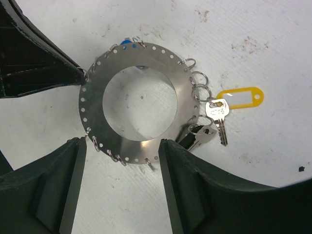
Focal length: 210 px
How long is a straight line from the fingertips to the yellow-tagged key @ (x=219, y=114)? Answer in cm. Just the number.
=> 14.8
